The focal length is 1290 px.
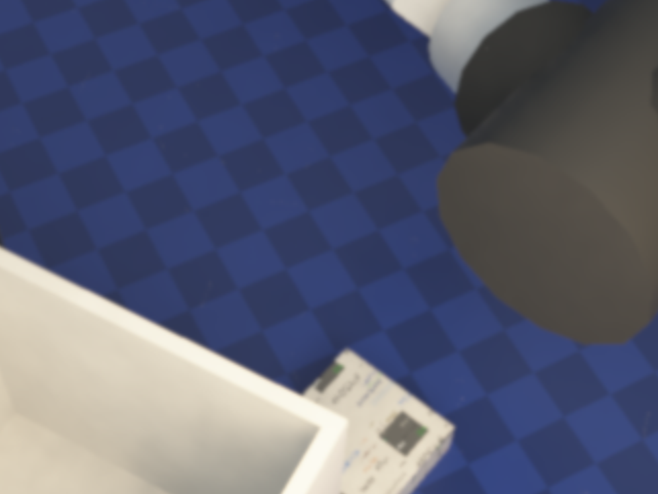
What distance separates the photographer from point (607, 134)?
48.9 cm

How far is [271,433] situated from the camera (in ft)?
1.813

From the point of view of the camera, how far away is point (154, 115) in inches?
32.53

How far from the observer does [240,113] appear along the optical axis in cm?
83.0

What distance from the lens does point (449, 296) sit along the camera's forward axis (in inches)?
29.87

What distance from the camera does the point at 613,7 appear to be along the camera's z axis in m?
0.550

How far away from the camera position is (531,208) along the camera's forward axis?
1.662ft
